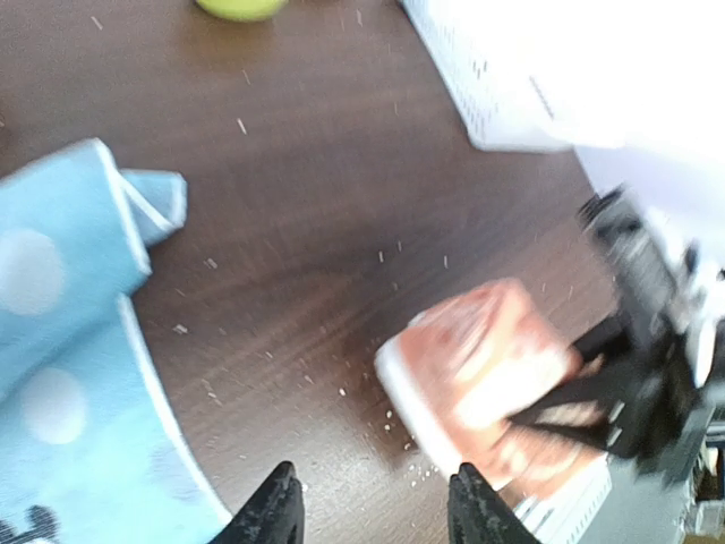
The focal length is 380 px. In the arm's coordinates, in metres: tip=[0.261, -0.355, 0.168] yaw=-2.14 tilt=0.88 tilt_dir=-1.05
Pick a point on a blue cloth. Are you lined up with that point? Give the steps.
Blue cloth: at (99, 467)
Where the gripper would land if it went straight down: (255, 434)
Offset right in the picture ≈ -0.100 m
Offset up in the picture ≈ -0.029 m
Picture right, in the arm's axes = (cos(yaw), sin(yaw)) = (cos(-2.14), sin(-2.14)) = (-0.539, -0.842)
Picture up, in the arm's axes = (-sin(yaw), cos(yaw)) = (0.842, -0.539)
Move = offset right * picture right + offset up * picture up = -0.100 * (-0.539, -0.842) + (-0.029) * (0.842, -0.539) = (0.029, 0.100) m
Goal = tip + move = (0.261, -0.355) + (0.029, 0.100) = (0.290, -0.255) m
Length of the move = sqrt(0.029^2 + 0.100^2) = 0.104 m
Lined up (within 0.02 m)? 0.104 >= 0.02, so no
